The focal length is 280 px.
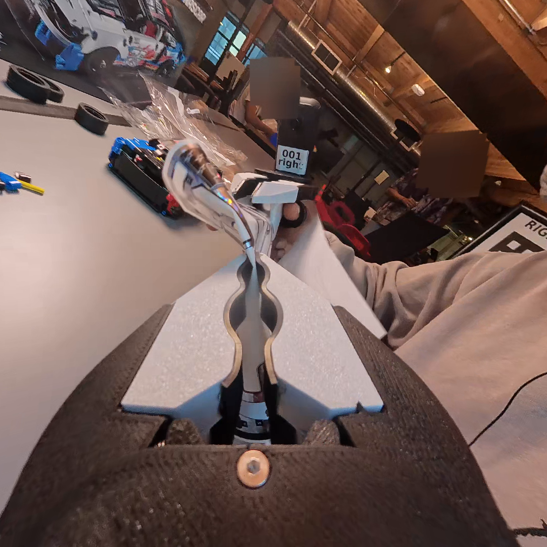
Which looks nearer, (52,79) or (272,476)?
(272,476)

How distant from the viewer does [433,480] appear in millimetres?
53

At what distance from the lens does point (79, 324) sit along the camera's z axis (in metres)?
0.179

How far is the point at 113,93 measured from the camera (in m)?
0.539

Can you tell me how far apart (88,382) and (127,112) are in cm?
61.8

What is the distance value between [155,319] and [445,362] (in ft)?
1.145

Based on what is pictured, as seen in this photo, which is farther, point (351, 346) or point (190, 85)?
point (190, 85)

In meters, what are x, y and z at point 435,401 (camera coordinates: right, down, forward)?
(0.038, 0.031, 0.068)

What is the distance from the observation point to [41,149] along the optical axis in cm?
29.0

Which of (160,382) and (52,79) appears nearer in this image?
(160,382)

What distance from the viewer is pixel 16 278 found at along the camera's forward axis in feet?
0.566

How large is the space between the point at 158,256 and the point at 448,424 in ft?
0.953

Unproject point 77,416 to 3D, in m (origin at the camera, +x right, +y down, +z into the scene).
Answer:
(-0.045, 0.032, 0.058)

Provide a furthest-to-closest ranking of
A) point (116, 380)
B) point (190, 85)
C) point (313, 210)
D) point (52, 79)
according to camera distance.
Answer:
point (190, 85)
point (52, 79)
point (313, 210)
point (116, 380)

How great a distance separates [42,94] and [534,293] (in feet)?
2.152

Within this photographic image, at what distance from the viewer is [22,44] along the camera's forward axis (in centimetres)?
38.2

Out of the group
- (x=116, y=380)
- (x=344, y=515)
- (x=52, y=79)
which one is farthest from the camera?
(x=52, y=79)

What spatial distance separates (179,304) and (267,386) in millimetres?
41

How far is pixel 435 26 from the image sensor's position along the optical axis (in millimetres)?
3211

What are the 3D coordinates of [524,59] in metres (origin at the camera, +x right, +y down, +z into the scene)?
(2.677, -2.304, 3.250)

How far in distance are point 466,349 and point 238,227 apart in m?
0.329

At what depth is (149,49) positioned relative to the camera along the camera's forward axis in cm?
53.8

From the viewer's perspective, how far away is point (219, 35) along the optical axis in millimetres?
4943
